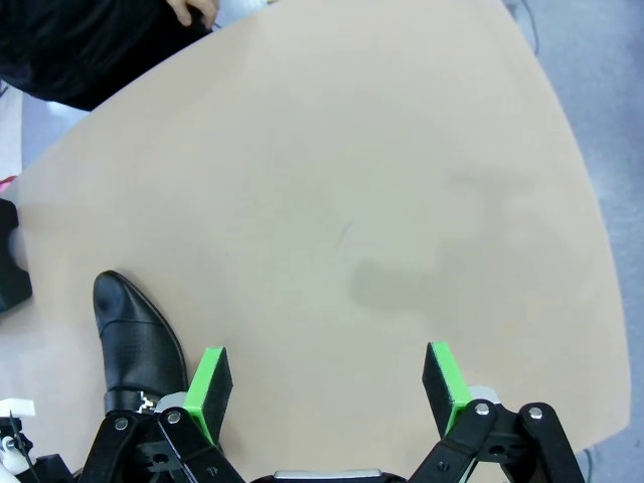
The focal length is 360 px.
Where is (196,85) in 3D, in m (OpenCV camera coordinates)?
(-0.145, -0.190, 0.375)

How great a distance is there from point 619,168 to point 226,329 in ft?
4.803

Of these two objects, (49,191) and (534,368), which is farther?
(49,191)

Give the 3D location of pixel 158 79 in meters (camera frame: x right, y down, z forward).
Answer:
(-0.202, -0.210, 0.387)

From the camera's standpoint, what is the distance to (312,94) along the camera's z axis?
13.68 inches

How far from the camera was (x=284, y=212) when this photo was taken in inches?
13.98

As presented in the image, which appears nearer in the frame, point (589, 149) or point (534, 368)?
point (534, 368)

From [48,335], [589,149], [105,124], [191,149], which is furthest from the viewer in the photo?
[589,149]

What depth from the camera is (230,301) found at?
36.8 cm

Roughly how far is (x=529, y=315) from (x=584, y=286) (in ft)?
0.219

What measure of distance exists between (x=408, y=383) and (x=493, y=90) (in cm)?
30.2

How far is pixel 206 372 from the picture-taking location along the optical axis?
0.113 m

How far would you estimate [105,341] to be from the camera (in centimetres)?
35.4

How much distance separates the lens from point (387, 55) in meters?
0.331

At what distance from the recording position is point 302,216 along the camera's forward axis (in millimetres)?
351

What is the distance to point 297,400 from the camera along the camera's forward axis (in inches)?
13.96

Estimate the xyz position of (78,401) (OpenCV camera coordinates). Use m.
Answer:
(-0.364, 0.228, 0.426)

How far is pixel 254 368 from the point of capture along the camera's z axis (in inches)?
14.32

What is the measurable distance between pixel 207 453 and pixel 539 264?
1.077ft

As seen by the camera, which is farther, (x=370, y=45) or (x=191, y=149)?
(x=191, y=149)

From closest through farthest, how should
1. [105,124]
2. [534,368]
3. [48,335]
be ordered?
[534,368], [105,124], [48,335]

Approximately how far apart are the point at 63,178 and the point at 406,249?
0.467 m

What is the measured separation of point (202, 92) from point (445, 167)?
0.276 m
